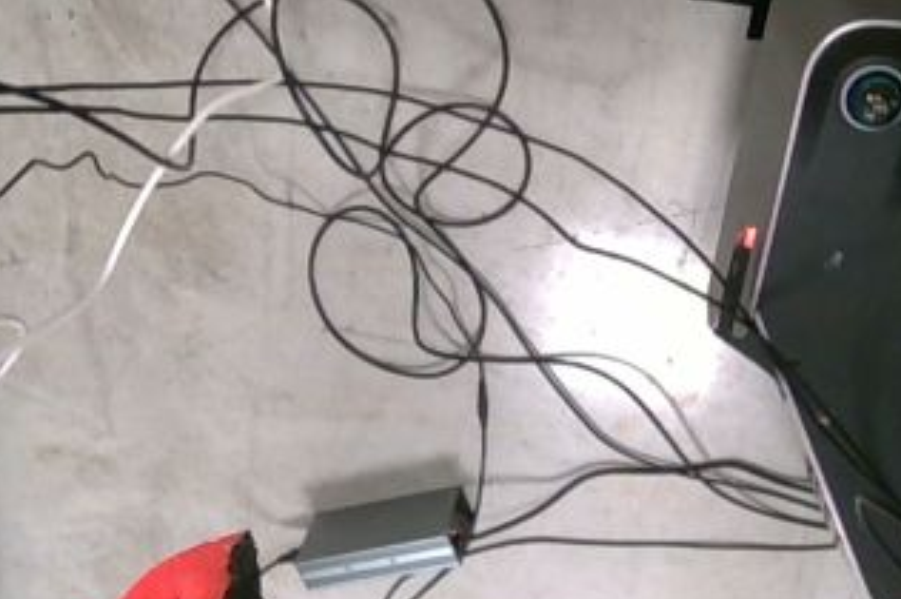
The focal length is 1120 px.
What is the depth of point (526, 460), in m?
1.419
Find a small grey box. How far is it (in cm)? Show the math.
Location: (414, 531)
Endpoints: (298, 554), (472, 523)
Size in the image = √((472 − 298)² + (554 − 523)²) = 177 px
Actual size ≈ 22.6 cm
Distance = focal length × actual size ÷ size in the image = 1120 × 22.6 ÷ 177 = 143.0 cm
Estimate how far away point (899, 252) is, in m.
0.892
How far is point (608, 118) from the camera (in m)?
1.185
